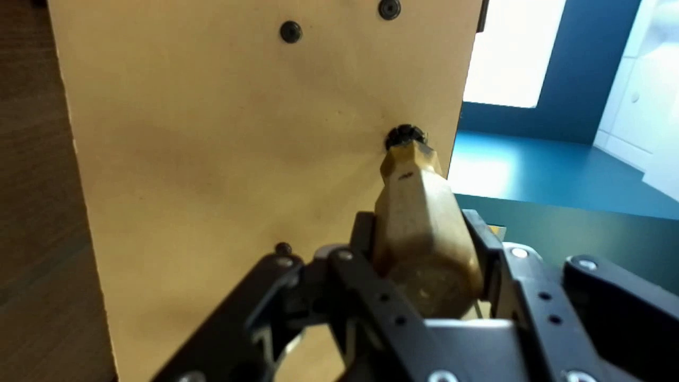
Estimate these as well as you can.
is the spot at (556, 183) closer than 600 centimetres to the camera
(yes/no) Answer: yes
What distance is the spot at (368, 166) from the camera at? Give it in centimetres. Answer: 29.6 centimetres
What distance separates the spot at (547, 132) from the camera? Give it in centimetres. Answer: 347.4 centimetres
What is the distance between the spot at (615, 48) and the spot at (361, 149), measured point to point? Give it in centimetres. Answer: 372.8 centimetres
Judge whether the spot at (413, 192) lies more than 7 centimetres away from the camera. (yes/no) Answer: yes
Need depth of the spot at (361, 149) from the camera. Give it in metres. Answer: 0.292 metres
